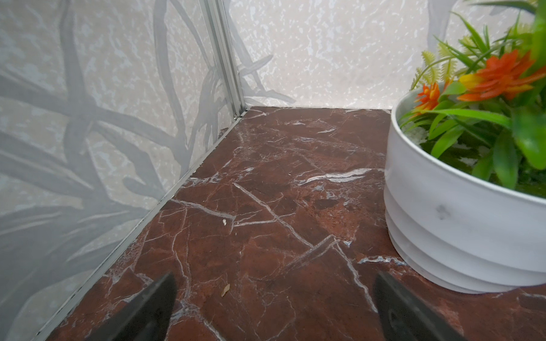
1. Judging from the image, how far is the surface at 373,120 from the surface at 353,76?
[A] 4 in [B] 2 in [C] 7 in [D] 14 in
[A] 4 in
2. I wonder if the surface at 353,76 is further away from the camera than the surface at 127,67.
[A] No [B] Yes
[B] Yes
3. Of the two, the surface at 373,120 and the surface at 87,33, which is closest to the camera?
[A] the surface at 373,120 [B] the surface at 87,33
[B] the surface at 87,33
